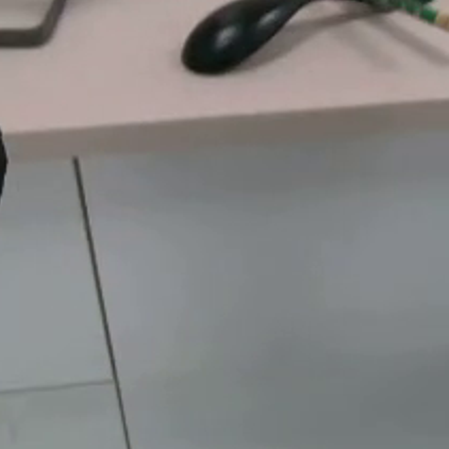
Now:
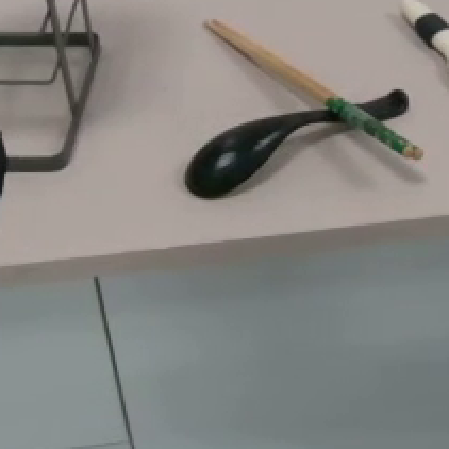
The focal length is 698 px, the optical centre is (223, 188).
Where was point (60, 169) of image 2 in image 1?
[40, 45]
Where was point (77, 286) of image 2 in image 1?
[54, 168]
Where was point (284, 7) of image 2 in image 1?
out of view
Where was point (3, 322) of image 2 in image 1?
out of view
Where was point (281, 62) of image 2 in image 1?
out of view
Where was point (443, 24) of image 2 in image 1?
out of view
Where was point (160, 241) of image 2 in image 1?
[150, 114]
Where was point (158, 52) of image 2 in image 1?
out of view
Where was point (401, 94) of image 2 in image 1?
out of view
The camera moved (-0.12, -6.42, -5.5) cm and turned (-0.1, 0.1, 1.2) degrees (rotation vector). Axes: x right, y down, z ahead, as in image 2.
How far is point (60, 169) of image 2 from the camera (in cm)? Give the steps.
In image 1: (40, 45)
Lens distortion: small
Without the rotation = (40, 45) rotated by (0.1, -0.1, -1.2) degrees = (36, 48)
Parallax in y = 48 - 169 = -121 px
Pixels from centre = 48 - 188 = -140 px
Depth = (focal length · move down - pixels from centre · move ahead) / parallax = (698 · (-6.42) - (-140) · (-5.5)) / (-121) = (-4481.16 - 770) / (-121) = -5251.16 / (-121) = 43.4 cm
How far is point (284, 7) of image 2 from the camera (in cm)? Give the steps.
In image 1: out of view, so can't triangulate
Estimated depth ≈ 59.1 cm
